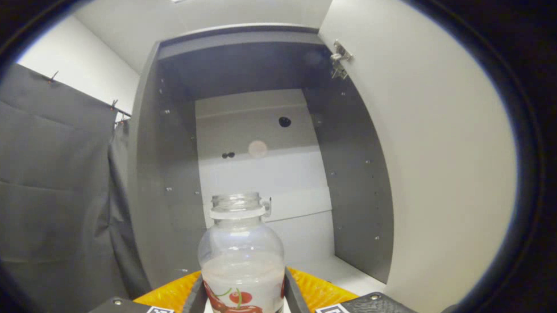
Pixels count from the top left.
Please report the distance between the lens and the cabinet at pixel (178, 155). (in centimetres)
33.6
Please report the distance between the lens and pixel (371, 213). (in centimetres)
31.0
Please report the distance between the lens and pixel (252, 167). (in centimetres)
51.0
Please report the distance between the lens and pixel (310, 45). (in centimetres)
33.1
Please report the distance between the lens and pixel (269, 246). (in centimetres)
10.1
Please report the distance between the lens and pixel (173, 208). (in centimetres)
26.2
